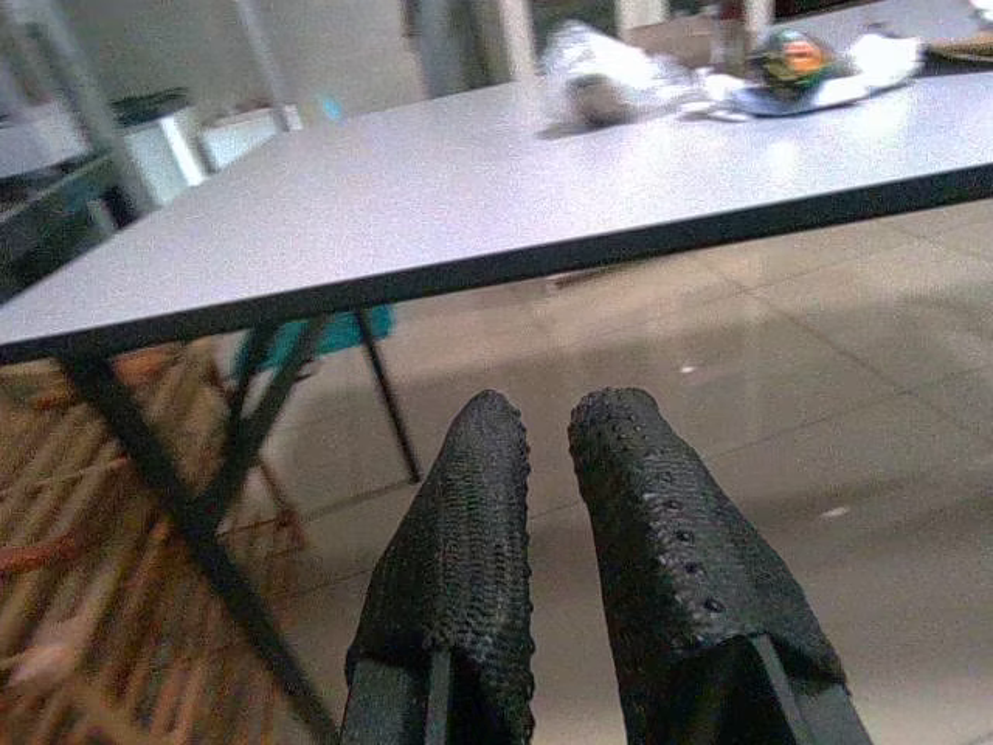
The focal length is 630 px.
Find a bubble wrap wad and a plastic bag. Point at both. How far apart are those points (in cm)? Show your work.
Bubble wrap wad: pixel (450, 578), depth ≈ 6.1 cm
Plastic bag: pixel (601, 81), depth ≈ 52.9 cm
Gap across the image ≈ 27.9 cm
Depth gap = 52.9 − 6.1 = 46.8 cm
Distance = √(gap across the image² + depth gap²) = √(27.9² + 46.8²) = 54.5 cm
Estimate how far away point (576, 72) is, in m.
0.530
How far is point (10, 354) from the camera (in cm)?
40.3
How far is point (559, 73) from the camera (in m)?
0.537
